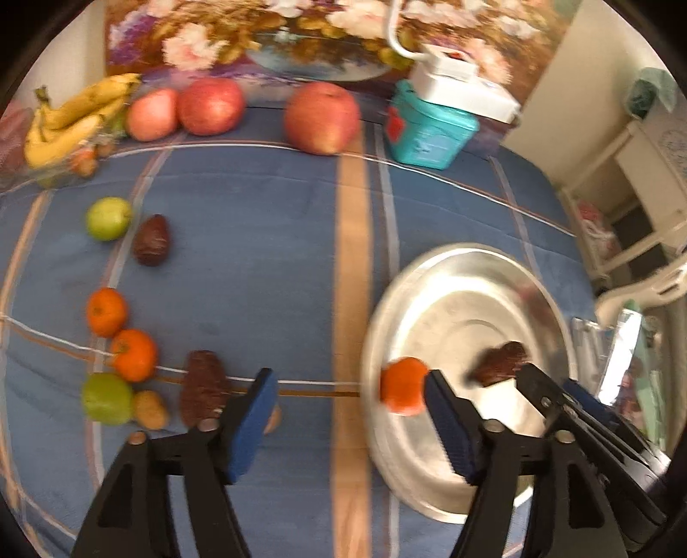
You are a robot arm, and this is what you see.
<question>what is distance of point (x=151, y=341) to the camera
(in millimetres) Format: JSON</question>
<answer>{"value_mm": 140}</answer>
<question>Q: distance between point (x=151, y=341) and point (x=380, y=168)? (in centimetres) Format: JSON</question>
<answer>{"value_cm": 25.2}</answer>
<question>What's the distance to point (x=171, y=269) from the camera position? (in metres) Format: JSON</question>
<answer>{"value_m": 0.166}</answer>
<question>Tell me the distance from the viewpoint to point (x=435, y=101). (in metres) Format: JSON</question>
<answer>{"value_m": 0.184}</answer>
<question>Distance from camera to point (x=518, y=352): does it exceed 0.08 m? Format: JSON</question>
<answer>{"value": true}</answer>
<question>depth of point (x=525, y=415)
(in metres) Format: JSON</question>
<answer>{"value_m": 0.194}</answer>
